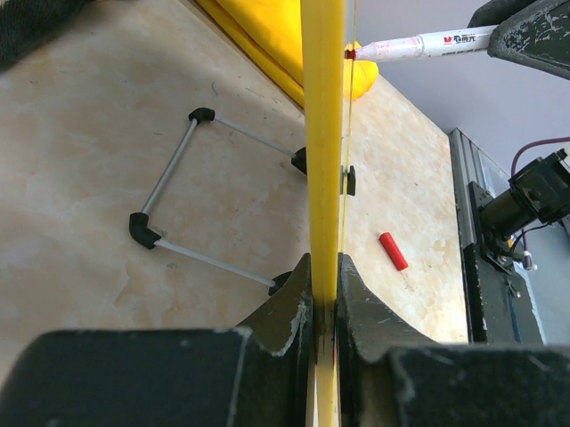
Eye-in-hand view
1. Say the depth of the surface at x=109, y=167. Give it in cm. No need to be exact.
27
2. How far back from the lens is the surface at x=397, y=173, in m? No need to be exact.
0.52
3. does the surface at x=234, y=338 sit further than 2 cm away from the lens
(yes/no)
yes
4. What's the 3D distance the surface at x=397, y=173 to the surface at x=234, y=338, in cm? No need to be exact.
52
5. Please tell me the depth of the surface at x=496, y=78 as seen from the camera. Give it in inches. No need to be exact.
29
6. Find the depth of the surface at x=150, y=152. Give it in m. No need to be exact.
0.30
